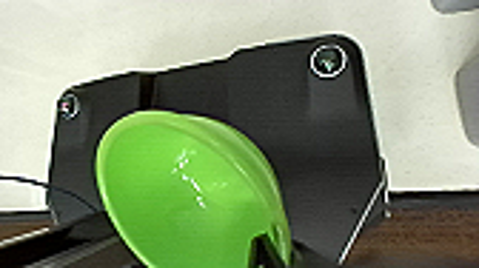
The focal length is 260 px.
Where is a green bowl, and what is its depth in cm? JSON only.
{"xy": [186, 195], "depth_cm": 17.4}
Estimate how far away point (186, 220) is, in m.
0.169
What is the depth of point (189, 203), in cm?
17.3
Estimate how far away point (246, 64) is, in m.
0.458
